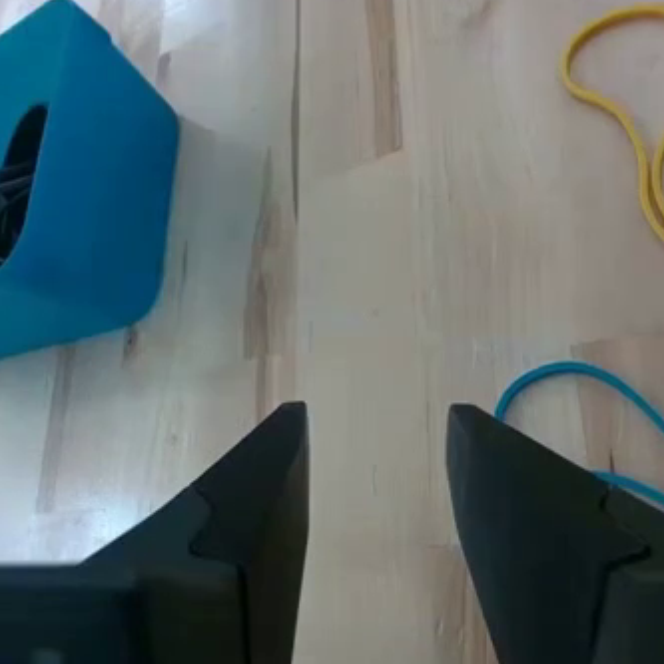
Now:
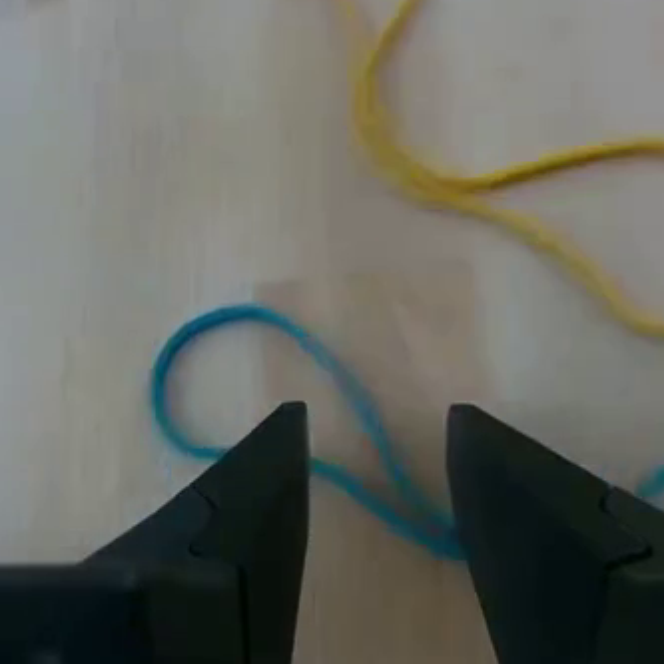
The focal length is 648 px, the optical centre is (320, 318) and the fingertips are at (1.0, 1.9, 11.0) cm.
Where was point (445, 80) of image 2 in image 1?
out of view
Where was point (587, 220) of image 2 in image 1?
out of view
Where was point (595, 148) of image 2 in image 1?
out of view
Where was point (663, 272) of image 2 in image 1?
out of view
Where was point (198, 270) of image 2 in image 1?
[524, 335]
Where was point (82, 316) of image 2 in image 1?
[437, 375]
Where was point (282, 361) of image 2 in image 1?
[601, 405]
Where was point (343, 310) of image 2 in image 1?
[650, 361]
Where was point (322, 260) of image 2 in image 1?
[626, 321]
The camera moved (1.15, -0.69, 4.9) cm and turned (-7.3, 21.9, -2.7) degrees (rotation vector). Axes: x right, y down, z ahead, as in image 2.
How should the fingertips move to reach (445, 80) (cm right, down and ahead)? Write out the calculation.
Match in image 1: out of view, so can't triangulate
Depth ≈ 13.4 cm
Right of the camera = (x − centre x) × depth ÷ focal length = (445 − 320) × 13.4 ÷ 648 = 2.6 cm
Down from the camera = (y − centre y) × depth ÷ focal length = (80 − 318) × 13.4 ÷ 648 = -4.9 cm
From the fingertips = (right, down, depth) − fingertips = (2.6, -4.9, 13.4) − (1.0, 1.9, 11.0) = (1.6, -6.8, 2.4) cm
Between the fingers? no
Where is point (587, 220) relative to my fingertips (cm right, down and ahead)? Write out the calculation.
Match in image 1: out of view, so can't triangulate
Depth ≈ 12.2 cm
Right of the camera = (x − centre x) × depth ÷ focal length = (587 − 320) × 12.2 ÷ 648 = 5.0 cm
Down from the camera = (y − centre y) × depth ÷ focal length = (220 − 318) × 12.2 ÷ 648 = -1.8 cm
From the fingertips = (right, down, depth) − fingertips = (5.0, -1.8, 12.2) − (1.0, 1.9, 11.0) = (4.0, -3.7, 1.2) cm
Between the fingers? no
